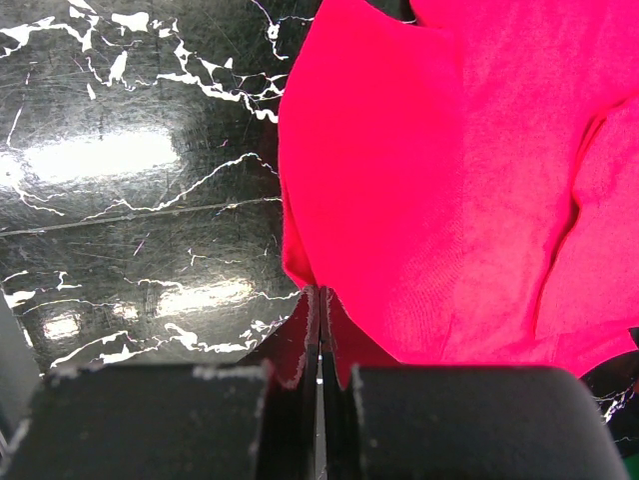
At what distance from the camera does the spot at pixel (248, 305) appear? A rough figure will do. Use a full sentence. The photo places the spot at pixel (248, 305) at a depth of 229 millimeters.
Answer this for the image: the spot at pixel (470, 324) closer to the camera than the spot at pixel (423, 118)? no
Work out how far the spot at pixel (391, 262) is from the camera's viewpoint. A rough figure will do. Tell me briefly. The spot at pixel (391, 262) sits 238 millimeters from the camera.
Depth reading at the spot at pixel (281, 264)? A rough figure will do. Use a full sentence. Measured from the camera, the spot at pixel (281, 264) is 225 millimeters away.
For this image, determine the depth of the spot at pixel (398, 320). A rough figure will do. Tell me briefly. The depth of the spot at pixel (398, 320) is 253 millimeters.
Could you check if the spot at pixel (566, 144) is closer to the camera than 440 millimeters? yes
